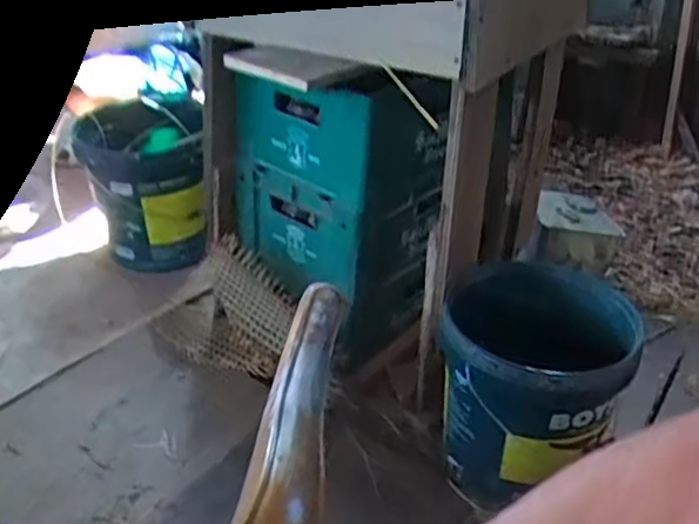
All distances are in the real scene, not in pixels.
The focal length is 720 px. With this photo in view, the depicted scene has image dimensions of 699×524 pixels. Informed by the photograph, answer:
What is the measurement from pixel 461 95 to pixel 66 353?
0.917 metres

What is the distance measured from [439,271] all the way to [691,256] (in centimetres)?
128.0

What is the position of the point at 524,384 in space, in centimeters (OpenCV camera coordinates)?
(24.5, 17.2, 98.9)

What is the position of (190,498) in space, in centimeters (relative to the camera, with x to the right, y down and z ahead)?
(-25.2, 37.8, 116.0)

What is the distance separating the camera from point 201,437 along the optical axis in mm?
1242

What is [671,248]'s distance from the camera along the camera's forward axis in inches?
84.94

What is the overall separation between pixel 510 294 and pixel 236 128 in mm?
570

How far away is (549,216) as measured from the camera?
171.0cm

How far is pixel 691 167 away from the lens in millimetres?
2532

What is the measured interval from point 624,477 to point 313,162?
97.6cm

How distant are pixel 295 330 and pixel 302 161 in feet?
1.939

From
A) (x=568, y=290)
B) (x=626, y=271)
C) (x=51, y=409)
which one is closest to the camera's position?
(x=568, y=290)

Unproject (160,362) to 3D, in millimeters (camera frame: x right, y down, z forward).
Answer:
(-373, 199, 1442)

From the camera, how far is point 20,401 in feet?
4.327

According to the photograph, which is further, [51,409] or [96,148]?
[96,148]

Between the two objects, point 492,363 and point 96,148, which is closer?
point 492,363

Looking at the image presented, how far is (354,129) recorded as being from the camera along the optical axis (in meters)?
1.172

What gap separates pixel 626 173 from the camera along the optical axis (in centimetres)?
265.7

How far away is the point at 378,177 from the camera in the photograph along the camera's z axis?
123.4 cm

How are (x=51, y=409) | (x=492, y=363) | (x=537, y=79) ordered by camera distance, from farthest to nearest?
(x=537, y=79)
(x=51, y=409)
(x=492, y=363)

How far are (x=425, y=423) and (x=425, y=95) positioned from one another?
0.626 meters

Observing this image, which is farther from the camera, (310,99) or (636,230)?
(636,230)

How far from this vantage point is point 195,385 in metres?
1.334
